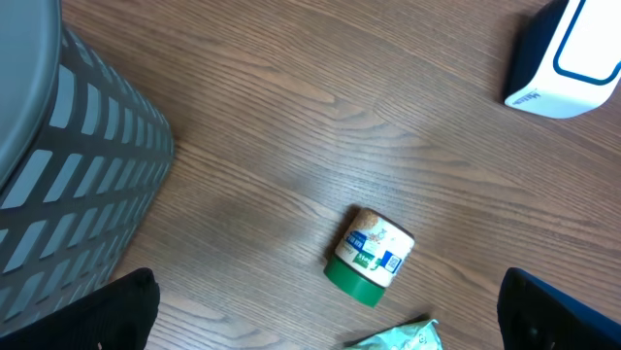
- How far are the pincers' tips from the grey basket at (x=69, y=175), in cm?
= 13.4
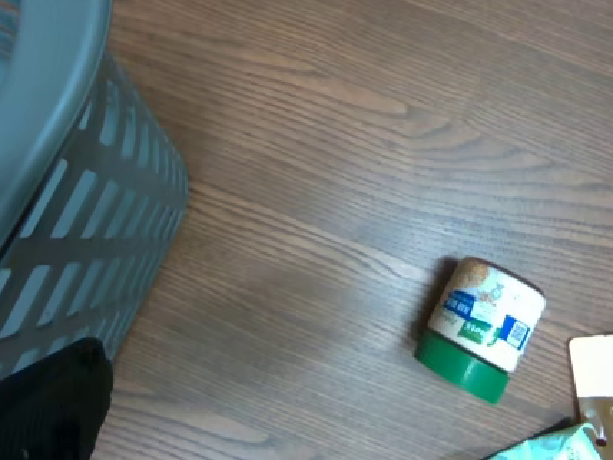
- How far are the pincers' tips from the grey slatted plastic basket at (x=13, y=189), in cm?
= 7.9
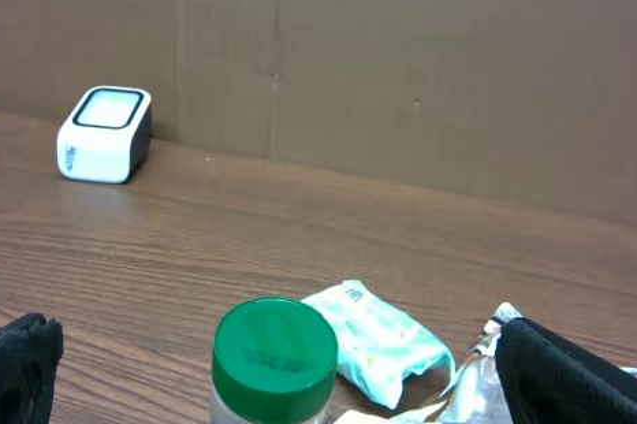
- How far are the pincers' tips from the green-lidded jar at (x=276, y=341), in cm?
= 14.2
